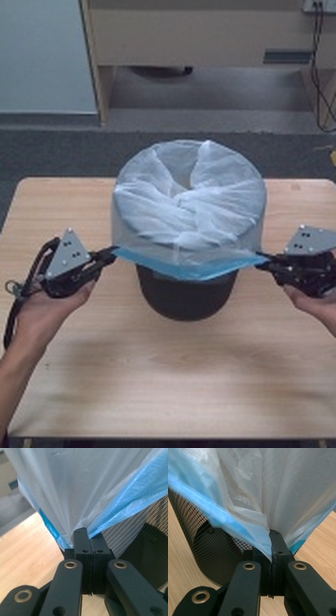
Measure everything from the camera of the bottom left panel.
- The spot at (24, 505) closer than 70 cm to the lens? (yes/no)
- no
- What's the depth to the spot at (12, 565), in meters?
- Depth: 0.32 m.
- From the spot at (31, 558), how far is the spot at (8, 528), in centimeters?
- That's roughly 135 cm.
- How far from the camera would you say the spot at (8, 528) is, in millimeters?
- Its depth is about 1497 mm.
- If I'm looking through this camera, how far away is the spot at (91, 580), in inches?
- I'd say 3 in.
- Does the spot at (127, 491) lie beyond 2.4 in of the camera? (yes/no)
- yes
